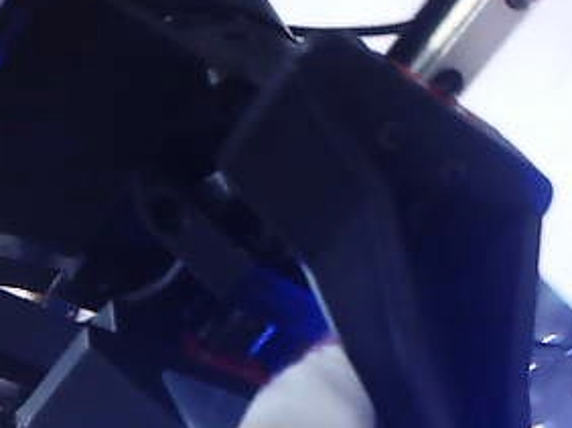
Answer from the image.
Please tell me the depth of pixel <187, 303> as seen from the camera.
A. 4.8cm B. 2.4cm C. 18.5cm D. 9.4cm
C
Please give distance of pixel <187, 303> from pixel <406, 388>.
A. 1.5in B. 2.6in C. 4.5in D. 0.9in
B
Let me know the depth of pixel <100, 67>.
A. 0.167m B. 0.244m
A
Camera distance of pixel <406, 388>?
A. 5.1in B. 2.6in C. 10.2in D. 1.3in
A
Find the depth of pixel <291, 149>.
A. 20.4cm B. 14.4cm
B
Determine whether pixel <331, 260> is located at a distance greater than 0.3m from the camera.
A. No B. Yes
A
